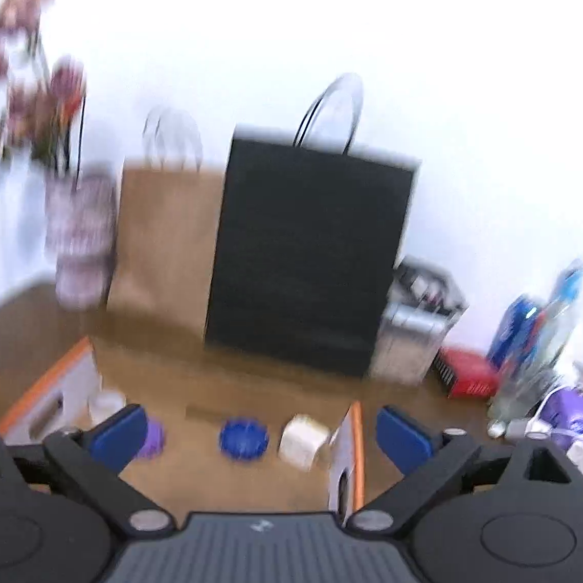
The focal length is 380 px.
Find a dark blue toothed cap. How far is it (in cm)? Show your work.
Pixel: (244, 438)
Endpoints: (218, 440), (269, 440)
Apparent size = 269 - 218 = 51 px
True size ≈ 5.6 cm
Distance = focal length * true size / apparent size = 380 * 5.6 / 51 = 41.7 cm
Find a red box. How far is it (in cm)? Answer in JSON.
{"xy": [470, 371], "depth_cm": 55.7}
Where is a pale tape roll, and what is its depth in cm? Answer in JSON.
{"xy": [304, 439], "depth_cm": 39.2}
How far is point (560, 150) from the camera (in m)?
0.433
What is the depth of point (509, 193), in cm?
49.5
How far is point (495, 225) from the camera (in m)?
0.524
